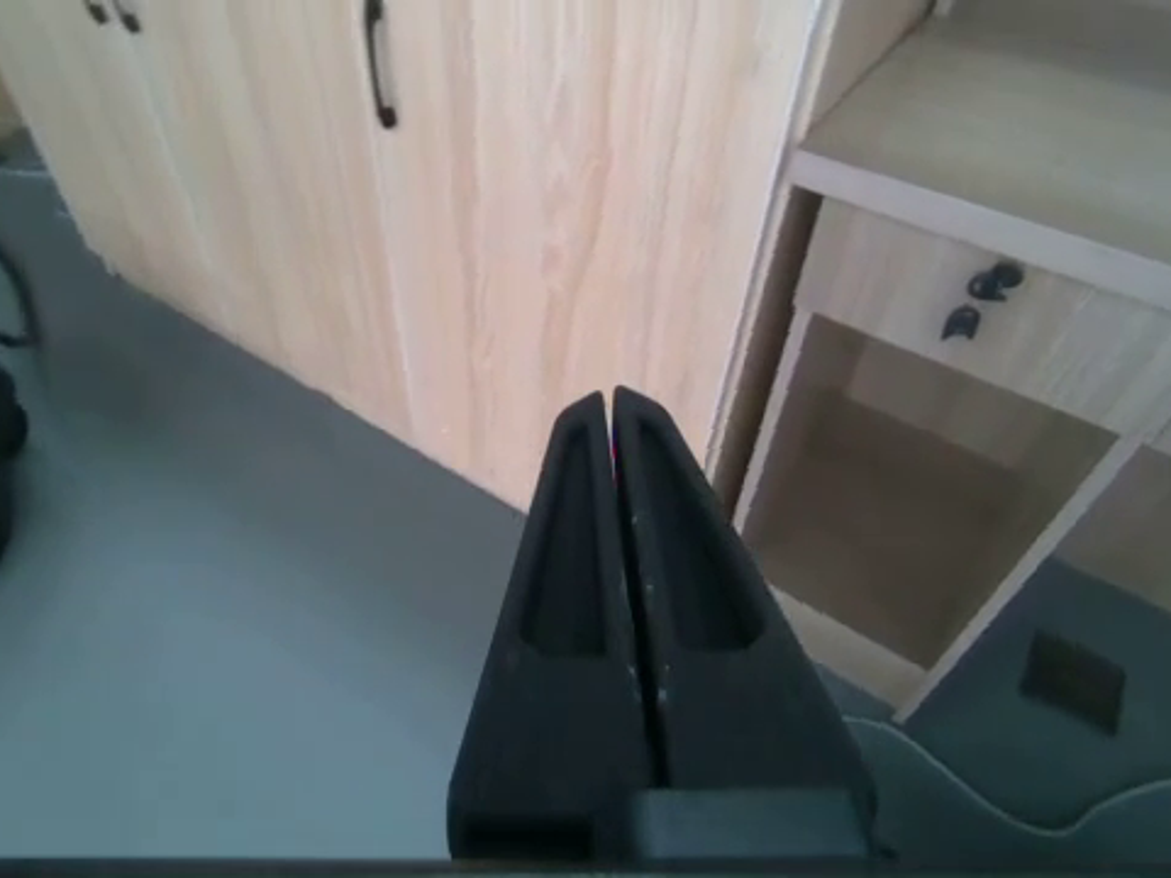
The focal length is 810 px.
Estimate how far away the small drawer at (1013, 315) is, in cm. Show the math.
True size ≈ 10.0 cm
Endpoints: (990, 384), (1030, 266)
Size in pixels = √((1030 - 990)² + (384 - 266)²) = 125 px
Depth = focal length × true size / size in pixels = 810 × 10.0 / 125 = 64.8 cm
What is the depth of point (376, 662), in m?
1.036
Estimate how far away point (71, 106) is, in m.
1.127
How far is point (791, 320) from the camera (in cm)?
74.7
